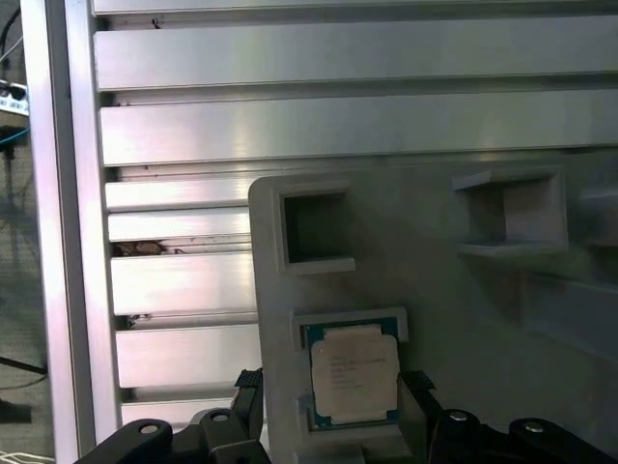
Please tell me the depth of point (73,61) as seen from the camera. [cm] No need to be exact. ~20 cm
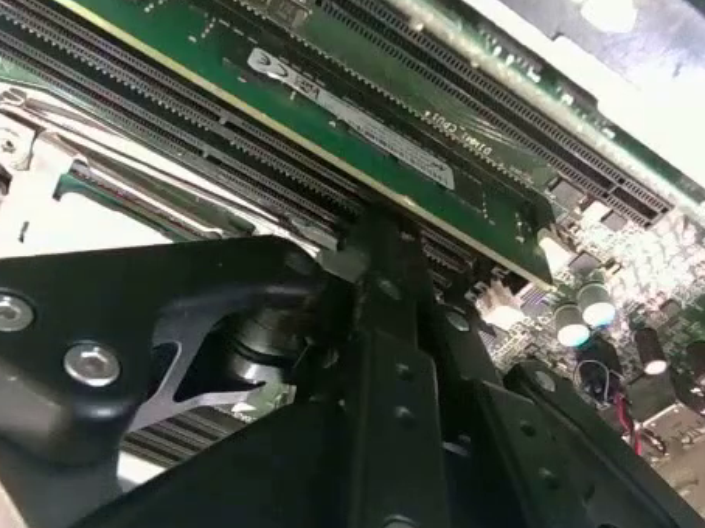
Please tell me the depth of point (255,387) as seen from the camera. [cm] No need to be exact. ~11 cm
